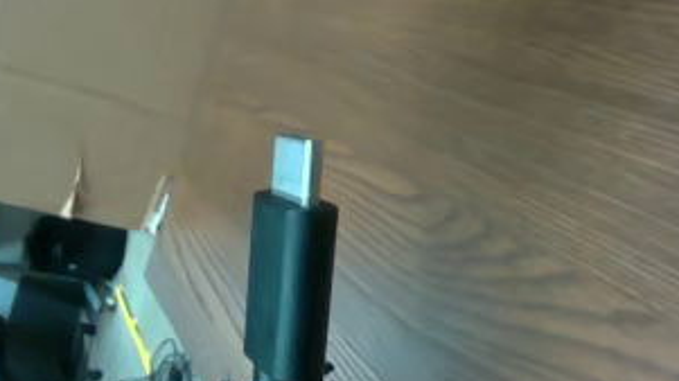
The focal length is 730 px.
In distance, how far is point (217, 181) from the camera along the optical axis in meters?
0.760

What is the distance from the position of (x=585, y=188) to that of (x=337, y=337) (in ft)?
0.726

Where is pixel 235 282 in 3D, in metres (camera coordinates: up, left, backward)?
(-0.085, 0.097, -0.677)

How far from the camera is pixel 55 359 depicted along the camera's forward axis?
336.7 centimetres

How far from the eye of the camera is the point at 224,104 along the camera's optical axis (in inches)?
31.26

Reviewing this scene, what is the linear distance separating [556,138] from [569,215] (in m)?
0.043

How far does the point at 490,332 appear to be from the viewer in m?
0.404

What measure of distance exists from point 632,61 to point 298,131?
1.062 feet

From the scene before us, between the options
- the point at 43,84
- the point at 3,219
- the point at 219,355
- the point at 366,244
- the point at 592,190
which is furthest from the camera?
the point at 3,219

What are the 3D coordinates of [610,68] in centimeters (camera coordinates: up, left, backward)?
(6.1, -13.5, -37.4)

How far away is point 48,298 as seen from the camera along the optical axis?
340.2 cm

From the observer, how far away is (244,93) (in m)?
0.752

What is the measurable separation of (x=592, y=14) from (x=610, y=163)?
0.277 ft

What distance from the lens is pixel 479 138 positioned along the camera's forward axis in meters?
0.444

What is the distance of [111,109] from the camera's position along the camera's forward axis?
81.1cm

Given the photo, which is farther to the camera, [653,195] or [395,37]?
[395,37]

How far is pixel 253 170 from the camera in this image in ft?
2.285

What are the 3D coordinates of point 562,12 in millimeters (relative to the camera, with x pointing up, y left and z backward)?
(99, -123, -409)

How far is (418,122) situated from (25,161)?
0.488 meters

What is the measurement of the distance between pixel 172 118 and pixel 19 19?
0.673 feet

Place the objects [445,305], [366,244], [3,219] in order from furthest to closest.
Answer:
1. [3,219]
2. [366,244]
3. [445,305]

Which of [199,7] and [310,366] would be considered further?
[199,7]
